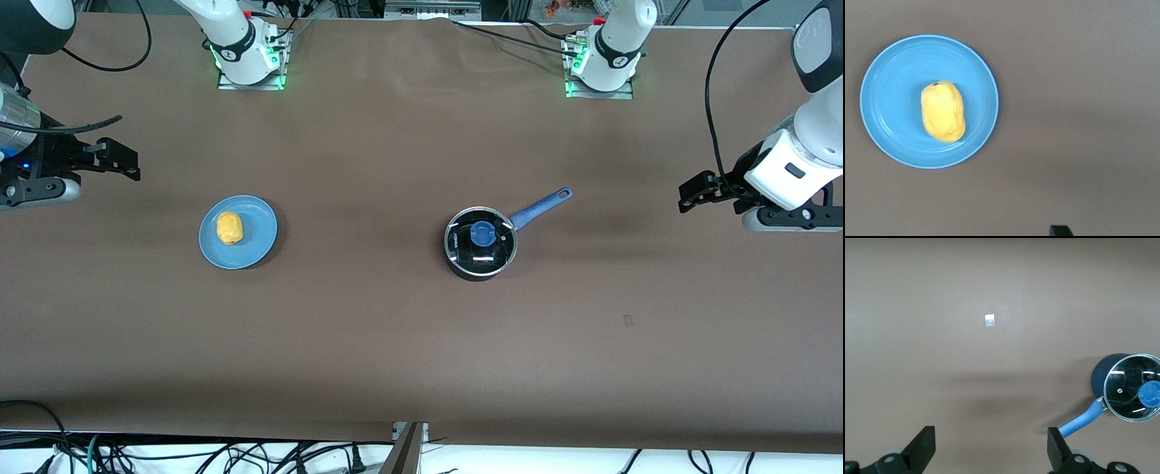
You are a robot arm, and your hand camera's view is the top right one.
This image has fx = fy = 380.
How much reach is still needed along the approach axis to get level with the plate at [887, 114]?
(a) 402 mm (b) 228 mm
a

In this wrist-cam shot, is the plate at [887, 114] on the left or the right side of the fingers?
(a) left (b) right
a

